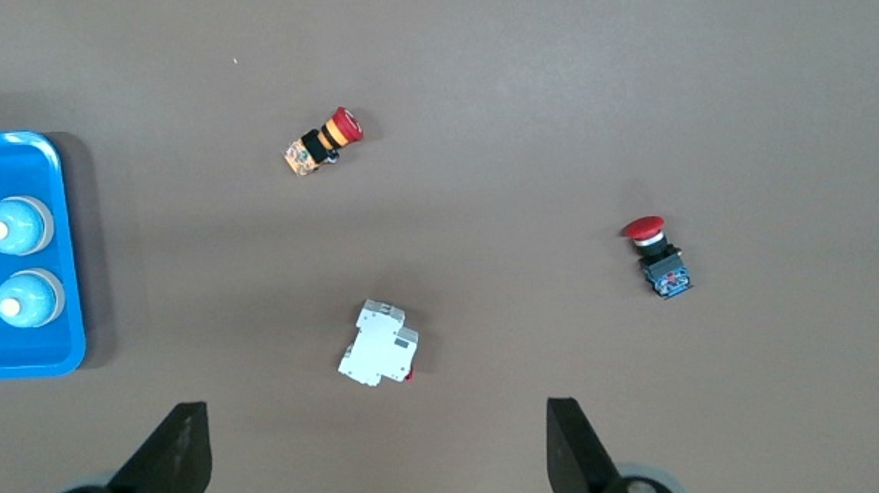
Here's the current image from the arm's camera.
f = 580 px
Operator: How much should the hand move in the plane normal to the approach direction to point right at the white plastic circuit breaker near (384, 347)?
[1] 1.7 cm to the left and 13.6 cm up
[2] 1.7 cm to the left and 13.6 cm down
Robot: 2
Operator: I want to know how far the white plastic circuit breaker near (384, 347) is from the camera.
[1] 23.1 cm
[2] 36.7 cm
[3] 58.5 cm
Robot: 3
